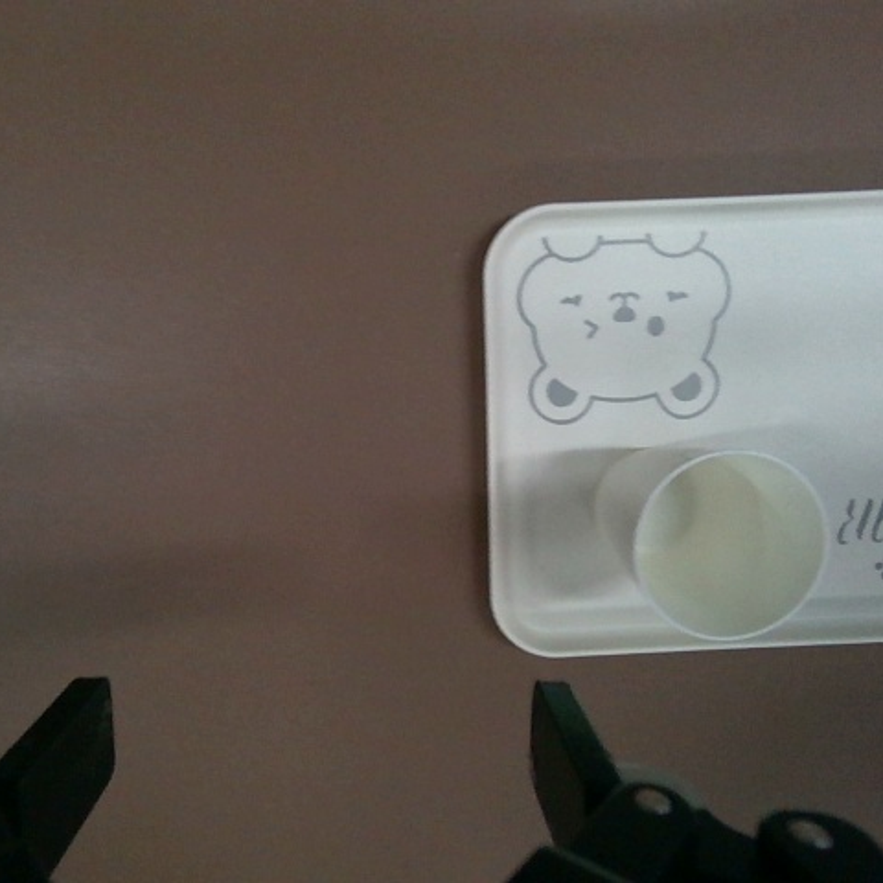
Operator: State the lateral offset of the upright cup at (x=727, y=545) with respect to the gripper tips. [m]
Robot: Something like 0.192 m right.
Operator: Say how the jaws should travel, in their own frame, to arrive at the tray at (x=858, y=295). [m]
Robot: It's 0.249 m right, 0.121 m up and 0.191 m forward.
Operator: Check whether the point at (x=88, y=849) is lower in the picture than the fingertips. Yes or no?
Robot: Yes.
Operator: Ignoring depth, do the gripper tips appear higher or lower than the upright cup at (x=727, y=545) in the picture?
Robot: In the picture, the gripper tips appear lower than the upright cup at (x=727, y=545).
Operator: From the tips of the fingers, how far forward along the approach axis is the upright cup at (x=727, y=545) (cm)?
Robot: I'd say 19.4 cm.
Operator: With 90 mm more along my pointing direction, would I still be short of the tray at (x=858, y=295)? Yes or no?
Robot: yes
